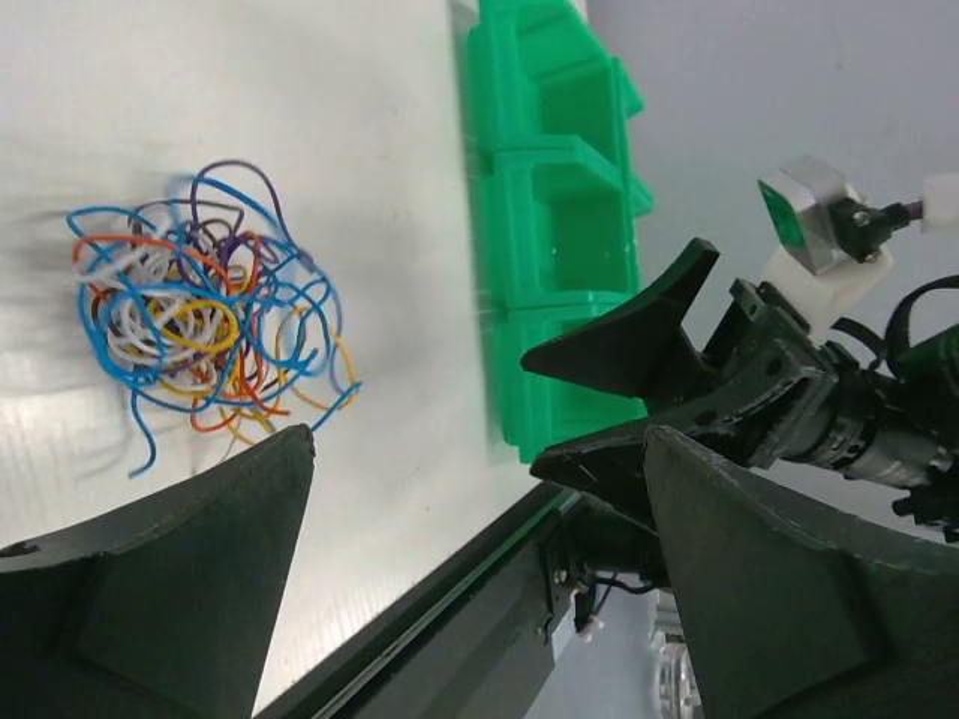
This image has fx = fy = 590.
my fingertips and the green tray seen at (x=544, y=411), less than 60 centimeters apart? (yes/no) Yes
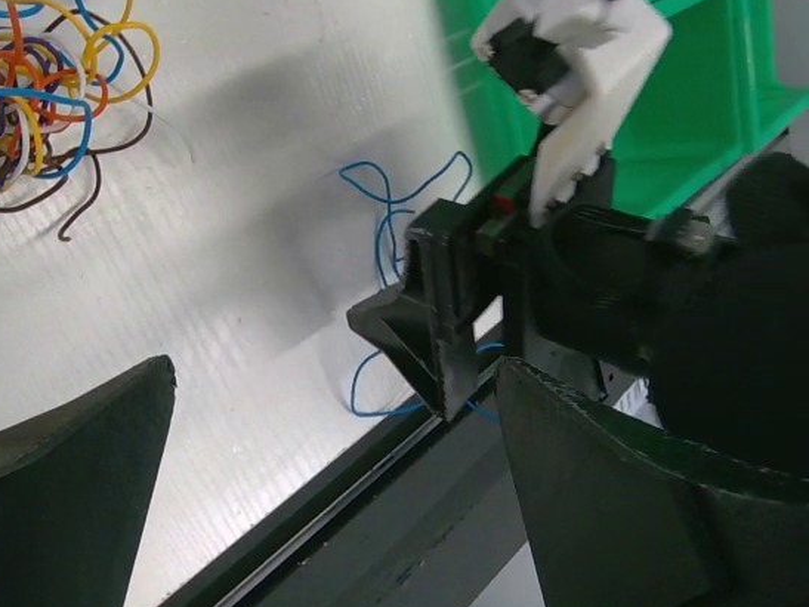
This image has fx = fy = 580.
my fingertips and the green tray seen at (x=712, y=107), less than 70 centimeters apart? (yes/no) Yes
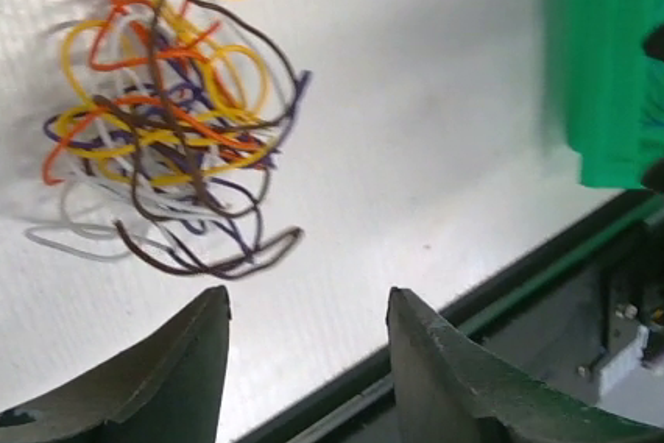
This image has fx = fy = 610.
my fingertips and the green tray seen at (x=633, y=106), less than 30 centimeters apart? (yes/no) Yes
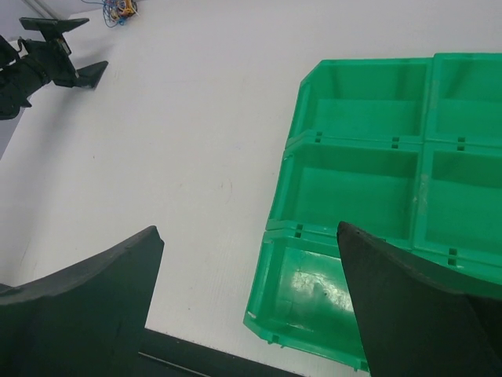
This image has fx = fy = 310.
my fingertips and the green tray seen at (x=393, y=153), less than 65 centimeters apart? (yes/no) Yes
